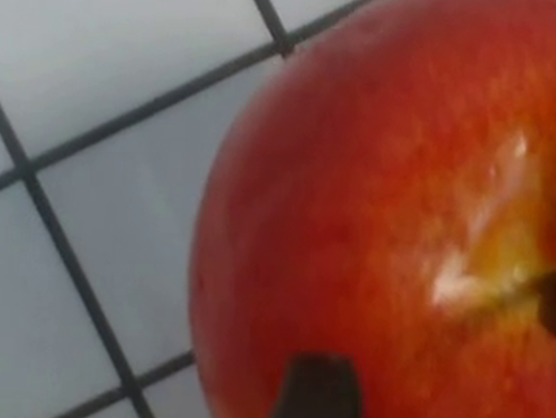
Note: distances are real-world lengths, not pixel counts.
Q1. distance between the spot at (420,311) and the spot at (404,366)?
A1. ~0.6 cm

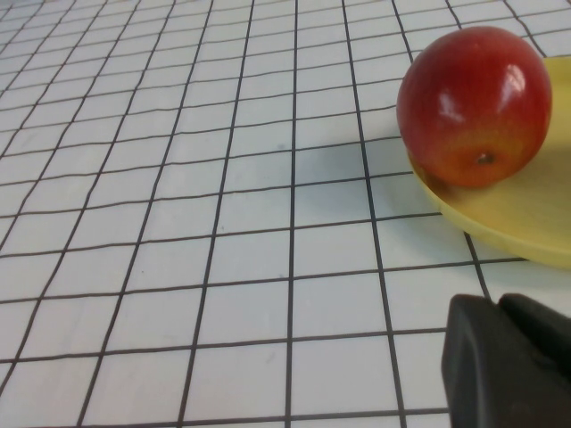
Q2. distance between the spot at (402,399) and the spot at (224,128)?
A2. ~25.9 cm

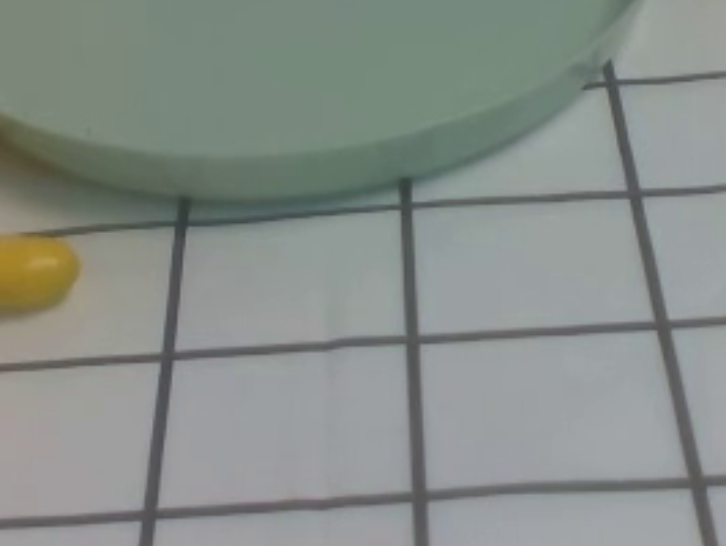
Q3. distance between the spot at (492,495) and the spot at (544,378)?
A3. ~3.1 cm

